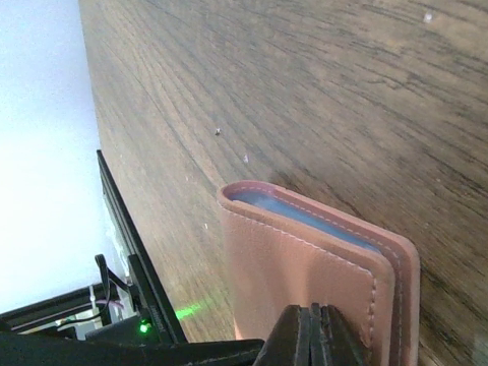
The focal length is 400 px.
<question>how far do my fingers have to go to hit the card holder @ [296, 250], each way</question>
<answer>About 4 mm to the left, 15 mm up and 11 mm forward.</answer>
